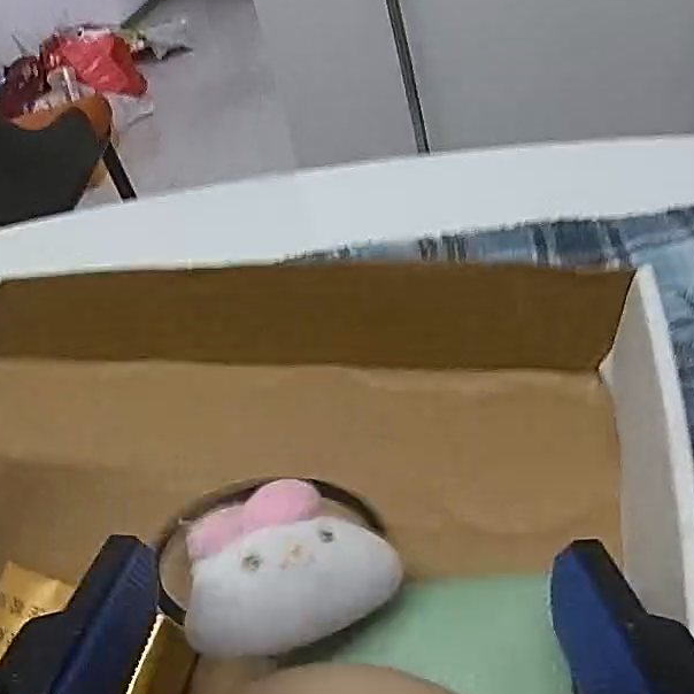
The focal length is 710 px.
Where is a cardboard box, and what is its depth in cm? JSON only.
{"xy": [500, 408], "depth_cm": 19.0}
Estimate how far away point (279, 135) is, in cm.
194.8
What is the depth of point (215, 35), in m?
2.67
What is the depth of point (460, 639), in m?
0.14
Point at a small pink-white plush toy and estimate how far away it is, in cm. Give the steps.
Location: (283, 573)
Edges: (185, 616), (365, 526)
Span in the image = sqrt((365 - 185)^2 + (616 - 526)^2) = 201 px
Physical span ≈ 4.2 cm
Distance = focal length * physical span / span in the image = 710 * 4.2 / 201 = 14.8 cm
